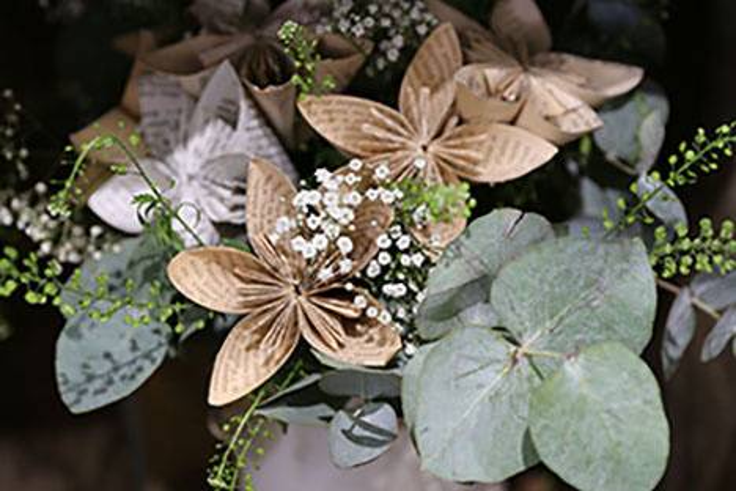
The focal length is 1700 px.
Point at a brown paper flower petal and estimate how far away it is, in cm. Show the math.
Pixel: (225, 279)
Edges: (169, 268), (285, 291)
Size in pixels = sqrt((285 - 169)^2 + (291 - 268)^2) = 118 px
True size ≈ 4.2 cm
Distance = focal length * true size / size in pixels = 1700 * 4.2 / 118 = 60.5 cm
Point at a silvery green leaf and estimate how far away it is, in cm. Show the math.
Pixel: (577, 295)
Edges: (491, 299), (655, 290)
Size in pixels = sqrt((655 - 491)^2 + (299 - 290)^2) = 164 px
True size ≈ 5.5 cm
Distance = focal length * true size / size in pixels = 1700 * 5.5 / 164 = 57.0 cm
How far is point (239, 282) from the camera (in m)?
0.605
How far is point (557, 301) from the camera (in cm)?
56.9
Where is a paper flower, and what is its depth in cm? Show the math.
Pixel: (428, 128)
Edges: (305, 99), (548, 159)
Size in pixels = sqrt((548 - 305)^2 + (159 - 99)^2) = 250 px
True size ≈ 9.2 cm
Distance = focal length * true size / size in pixels = 1700 * 9.2 / 250 = 62.6 cm
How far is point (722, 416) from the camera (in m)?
0.779
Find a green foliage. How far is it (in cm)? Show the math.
Pixel: (475, 269)
Edges: (419, 332), (524, 214)
Size in pixels = sqrt((524 - 419)^2 + (332 - 214)^2) = 158 px
True size ≈ 5.5 cm
Distance = focal length * true size / size in pixels = 1700 * 5.5 / 158 = 59.2 cm
